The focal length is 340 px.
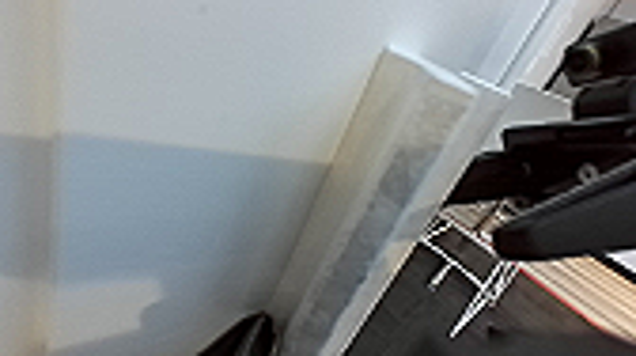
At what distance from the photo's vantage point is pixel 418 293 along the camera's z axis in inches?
72.21

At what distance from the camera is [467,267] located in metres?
2.171

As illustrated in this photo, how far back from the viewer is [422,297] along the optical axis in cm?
182.2

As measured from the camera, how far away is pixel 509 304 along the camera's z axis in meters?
2.051

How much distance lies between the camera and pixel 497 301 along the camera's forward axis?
6.685ft

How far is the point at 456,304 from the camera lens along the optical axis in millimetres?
1857

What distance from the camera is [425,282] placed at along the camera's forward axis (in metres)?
1.951
